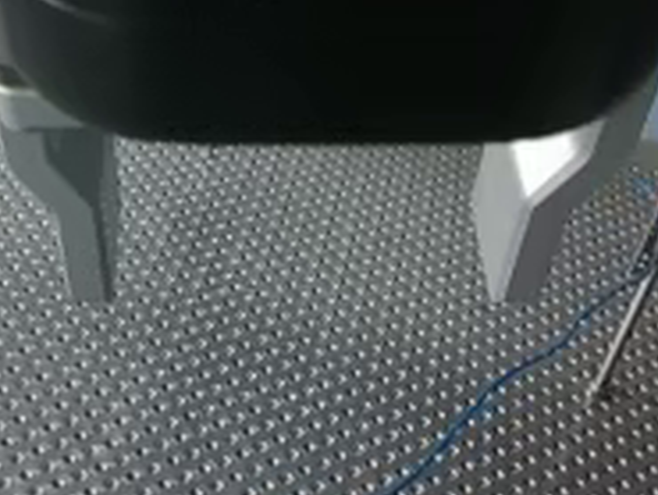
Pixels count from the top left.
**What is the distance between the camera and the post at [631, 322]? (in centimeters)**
About 76.1 centimeters from the camera.

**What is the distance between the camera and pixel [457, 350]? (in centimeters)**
About 79.8 centimeters from the camera.

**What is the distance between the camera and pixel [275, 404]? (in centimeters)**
About 71.8 centimeters from the camera.

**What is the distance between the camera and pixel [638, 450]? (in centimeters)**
About 75.4 centimeters from the camera.

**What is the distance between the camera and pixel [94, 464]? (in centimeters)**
About 64.8 centimeters from the camera.

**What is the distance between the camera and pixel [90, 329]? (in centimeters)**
About 74.3 centimeters from the camera.

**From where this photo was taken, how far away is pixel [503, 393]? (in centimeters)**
Somewhere near 77.1 centimeters.

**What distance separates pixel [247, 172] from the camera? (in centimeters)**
That's 93.3 centimeters.

